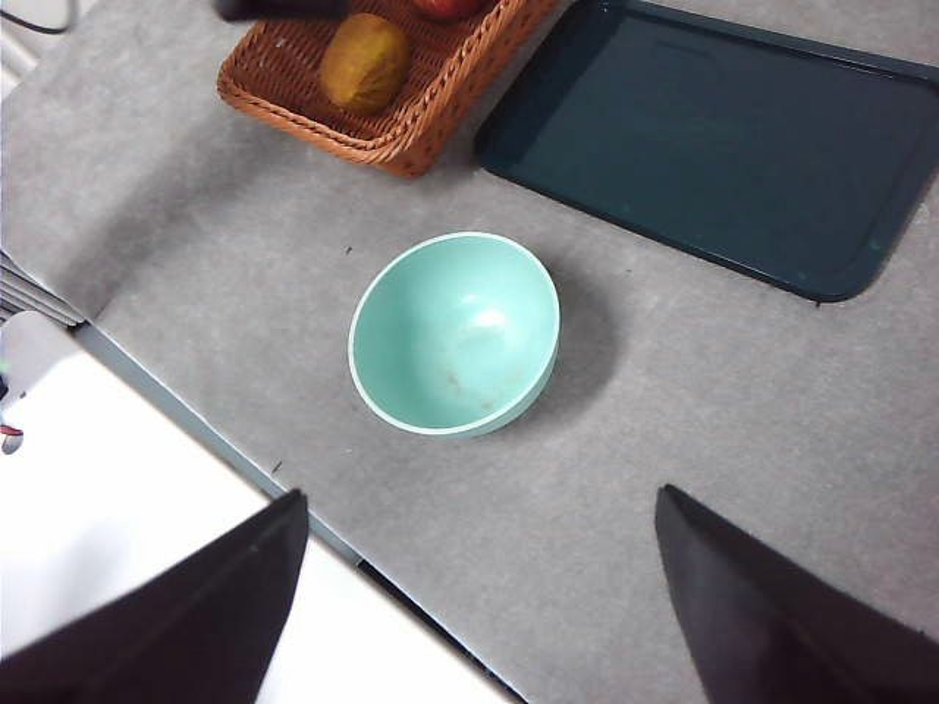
**Which way must you shift to be aligned with the bowl near (x=455, y=333): left or right?**
left

**At what distance from the camera does the bowl near (x=455, y=333) appear? Roughly is fine.**
16 in

